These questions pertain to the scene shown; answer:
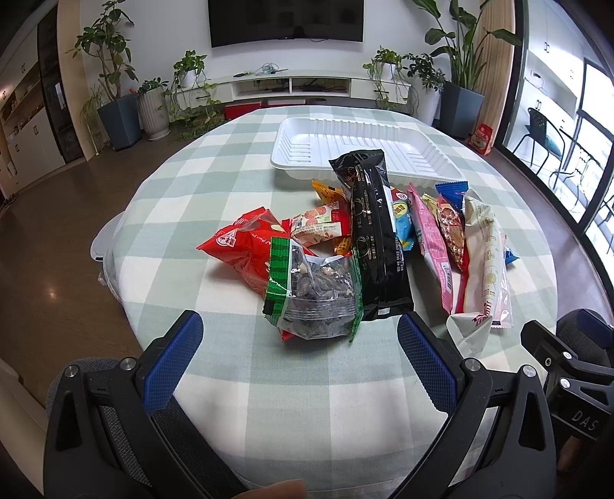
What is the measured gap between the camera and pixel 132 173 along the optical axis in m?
1.34

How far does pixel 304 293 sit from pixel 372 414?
0.10 meters

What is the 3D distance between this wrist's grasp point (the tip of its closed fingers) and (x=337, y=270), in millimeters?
41

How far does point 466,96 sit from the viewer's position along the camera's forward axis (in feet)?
4.63

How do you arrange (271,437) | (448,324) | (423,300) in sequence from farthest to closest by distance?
(423,300) > (448,324) > (271,437)

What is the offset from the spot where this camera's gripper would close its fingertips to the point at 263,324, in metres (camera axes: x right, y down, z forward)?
(-0.027, 0.024, 0.039)

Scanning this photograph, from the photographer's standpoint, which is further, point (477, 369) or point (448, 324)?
point (448, 324)

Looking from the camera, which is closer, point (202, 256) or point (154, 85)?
point (202, 256)

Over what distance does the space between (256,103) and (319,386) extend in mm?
2128

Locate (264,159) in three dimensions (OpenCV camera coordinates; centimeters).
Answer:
(-5.3, -13.4, 34.5)

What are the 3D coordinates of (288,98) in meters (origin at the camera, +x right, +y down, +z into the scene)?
(-0.097, -1.269, 1.756)

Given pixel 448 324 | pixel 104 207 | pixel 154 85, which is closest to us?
pixel 448 324

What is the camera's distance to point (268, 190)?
28.6 centimetres

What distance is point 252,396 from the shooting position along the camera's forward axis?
132 mm

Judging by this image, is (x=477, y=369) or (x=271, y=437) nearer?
(x=477, y=369)

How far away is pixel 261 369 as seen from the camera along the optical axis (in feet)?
0.48

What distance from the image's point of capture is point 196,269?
205 millimetres

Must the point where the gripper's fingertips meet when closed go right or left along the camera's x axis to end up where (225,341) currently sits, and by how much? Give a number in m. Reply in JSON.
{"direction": "left", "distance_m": 0.054}

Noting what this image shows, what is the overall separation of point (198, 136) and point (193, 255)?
1783mm

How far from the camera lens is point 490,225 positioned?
171mm

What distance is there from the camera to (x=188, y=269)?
0.20 meters

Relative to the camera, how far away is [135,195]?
300 millimetres

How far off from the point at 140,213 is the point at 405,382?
345 mm

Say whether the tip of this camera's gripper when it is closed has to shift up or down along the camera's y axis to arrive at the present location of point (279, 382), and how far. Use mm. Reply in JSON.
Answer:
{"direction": "down", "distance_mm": 55}

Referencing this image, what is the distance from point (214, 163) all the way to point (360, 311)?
1.021 ft

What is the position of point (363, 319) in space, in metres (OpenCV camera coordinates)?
(0.049, 0.055, 0.169)

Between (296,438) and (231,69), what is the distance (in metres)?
2.34
